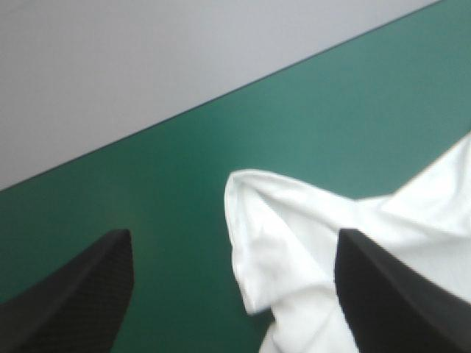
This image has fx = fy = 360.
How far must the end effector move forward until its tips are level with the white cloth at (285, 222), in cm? 18.0 cm
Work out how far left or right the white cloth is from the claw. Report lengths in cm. right 4.7 cm
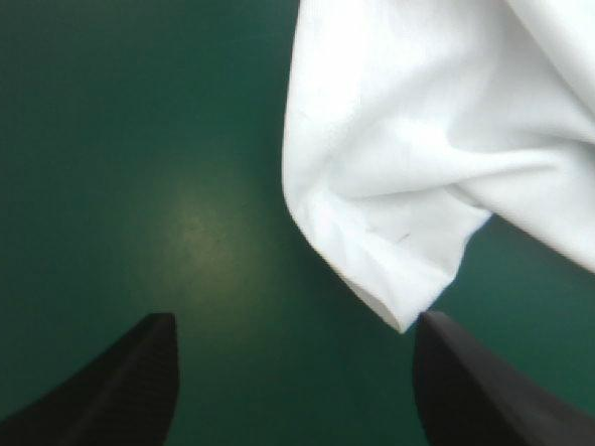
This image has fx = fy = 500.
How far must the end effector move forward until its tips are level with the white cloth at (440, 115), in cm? 7.2 cm
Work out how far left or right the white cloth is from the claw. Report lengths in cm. right 5.0 cm
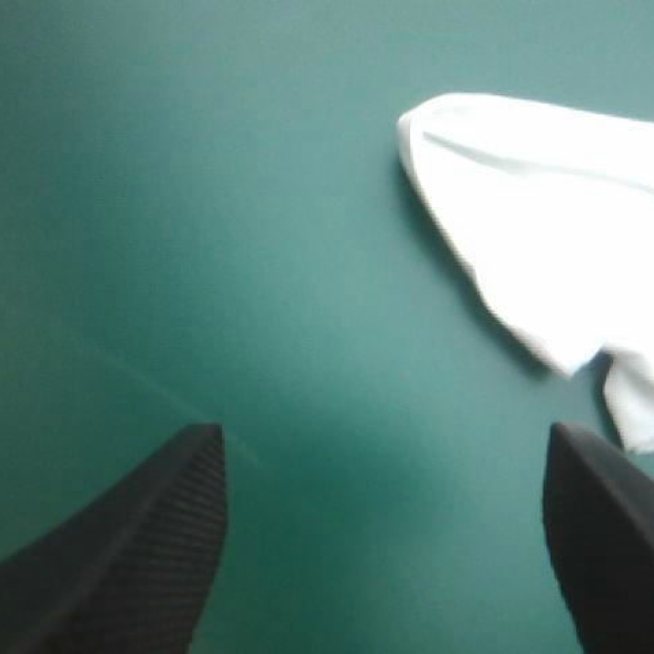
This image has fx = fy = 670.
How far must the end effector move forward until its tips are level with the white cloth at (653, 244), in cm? 17.3 cm
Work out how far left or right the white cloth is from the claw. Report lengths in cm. right 11.4 cm
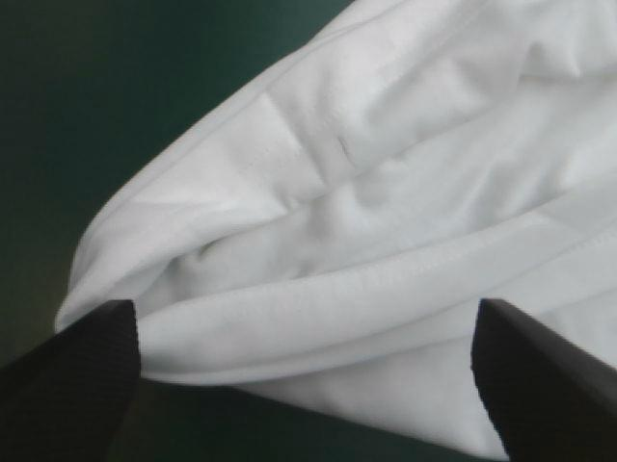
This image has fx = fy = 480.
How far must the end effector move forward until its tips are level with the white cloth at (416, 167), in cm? 5.4 cm
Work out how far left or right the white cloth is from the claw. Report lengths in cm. right 3.7 cm
